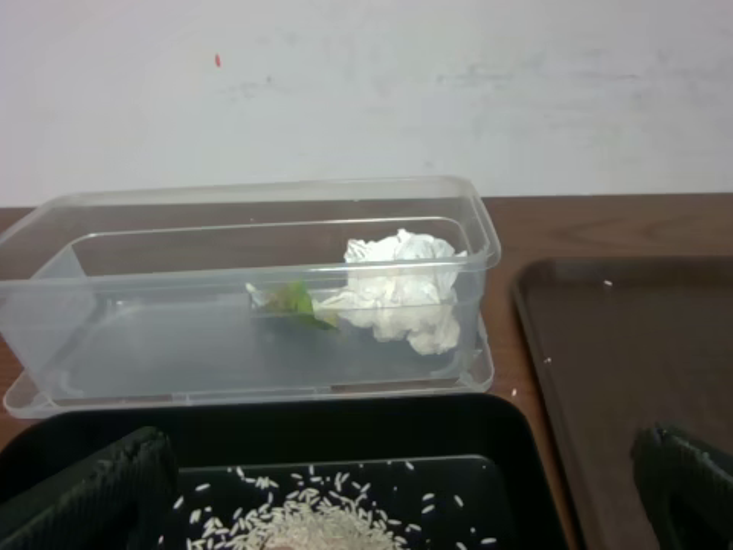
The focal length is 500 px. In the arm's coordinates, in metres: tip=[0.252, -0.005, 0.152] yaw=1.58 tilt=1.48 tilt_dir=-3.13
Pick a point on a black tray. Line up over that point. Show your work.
Black tray: at (460, 434)
Spot straight below the gripper: below the image
Error right in the image ≈ 0.034 m
Error up in the image ≈ 0.131 m
Image right, in the arm's axes = (cos(yaw), sin(yaw)) = (cos(1.58), sin(1.58)) = (-0.009, 1.000)
Image up, in the arm's axes = (-sin(yaw), cos(yaw)) = (-1.000, -0.009)
Move = error right × image right + error up × image up = 0.034 × (-0.009, 1.000) + 0.131 × (-1.000, -0.009) = (-0.131, 0.033) m
Target = tip + move = (0.252, -0.005) + (-0.131, 0.033) = (0.121, 0.028) m
Length of the move = √((-0.131)² + 0.033²) = 0.135 m
Lined up already (within 0.02 m)? 0.135 ≥ 0.02, so no
